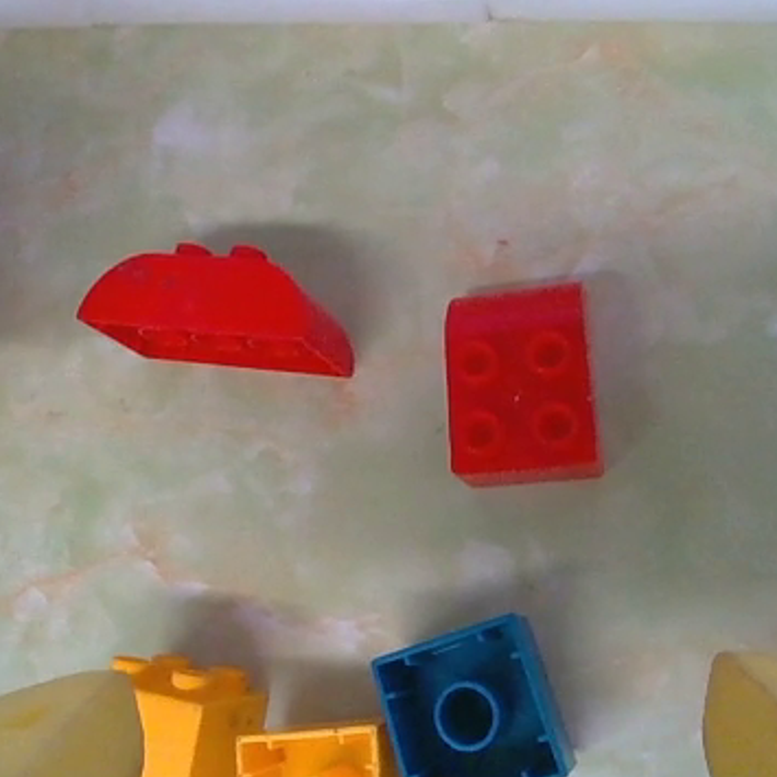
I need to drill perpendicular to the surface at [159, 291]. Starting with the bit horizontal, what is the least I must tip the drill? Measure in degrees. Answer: 89°.
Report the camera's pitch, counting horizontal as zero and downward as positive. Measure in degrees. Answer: 66°.
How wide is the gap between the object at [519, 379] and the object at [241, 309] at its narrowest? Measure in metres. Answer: 0.028 m.
